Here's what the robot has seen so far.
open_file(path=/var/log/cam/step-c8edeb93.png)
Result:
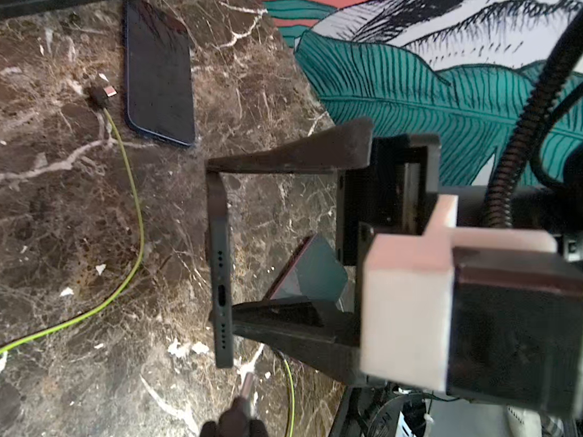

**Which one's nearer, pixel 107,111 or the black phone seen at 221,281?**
The black phone seen at 221,281

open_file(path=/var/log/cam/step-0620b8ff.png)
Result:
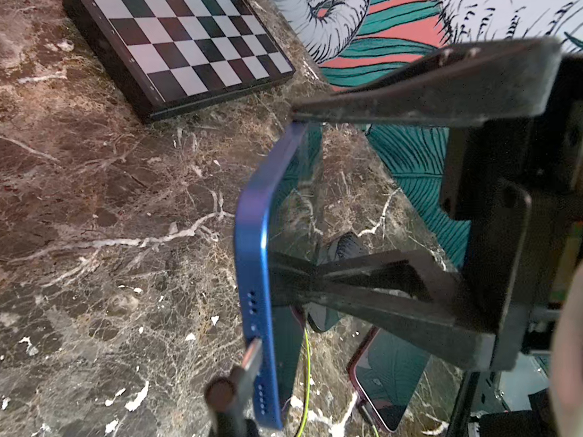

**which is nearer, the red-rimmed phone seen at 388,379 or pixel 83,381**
Pixel 83,381

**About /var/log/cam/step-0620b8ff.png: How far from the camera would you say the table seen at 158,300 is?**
~266 millimeters

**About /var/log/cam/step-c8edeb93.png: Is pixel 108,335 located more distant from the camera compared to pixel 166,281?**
No

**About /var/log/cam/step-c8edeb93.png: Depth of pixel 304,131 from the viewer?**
~532 millimeters

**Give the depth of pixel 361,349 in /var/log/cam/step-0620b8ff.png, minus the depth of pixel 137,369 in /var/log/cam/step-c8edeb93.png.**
169 millimeters

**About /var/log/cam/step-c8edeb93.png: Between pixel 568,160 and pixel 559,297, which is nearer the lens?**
Pixel 559,297

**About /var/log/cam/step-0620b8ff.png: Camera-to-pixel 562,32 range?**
~567 millimeters

